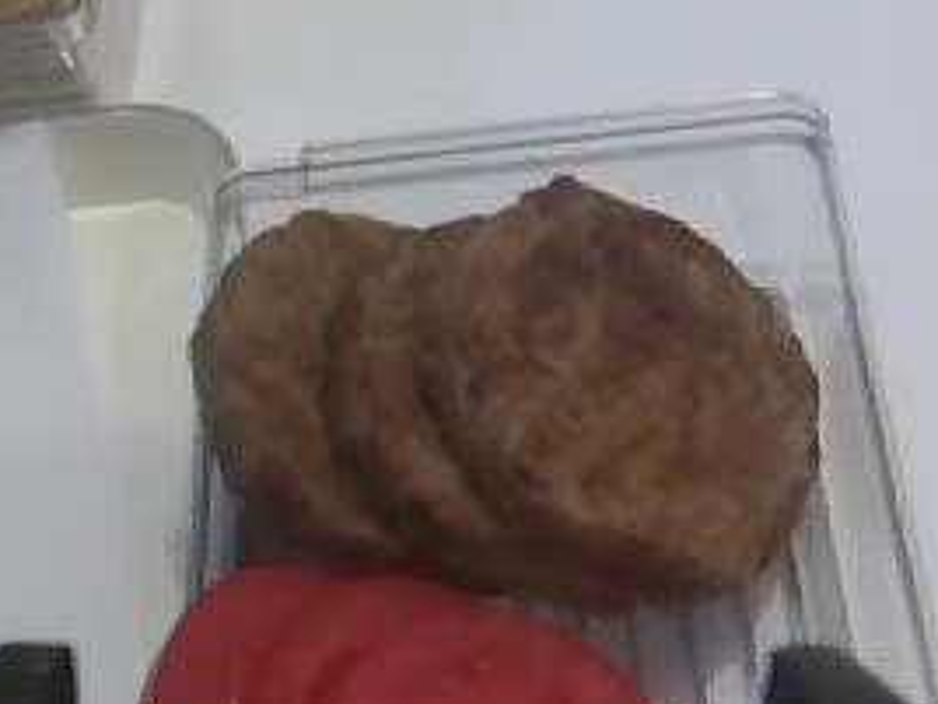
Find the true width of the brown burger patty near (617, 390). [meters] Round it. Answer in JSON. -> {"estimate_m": 0.08}
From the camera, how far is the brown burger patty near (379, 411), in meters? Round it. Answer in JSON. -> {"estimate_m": 0.32}
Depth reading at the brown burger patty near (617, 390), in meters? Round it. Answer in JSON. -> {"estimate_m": 0.34}
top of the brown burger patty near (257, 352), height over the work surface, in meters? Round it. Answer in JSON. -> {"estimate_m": 0.06}
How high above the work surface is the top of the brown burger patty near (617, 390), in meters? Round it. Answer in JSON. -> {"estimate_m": 0.06}
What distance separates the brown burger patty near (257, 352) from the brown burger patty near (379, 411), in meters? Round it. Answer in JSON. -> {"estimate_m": 0.03}
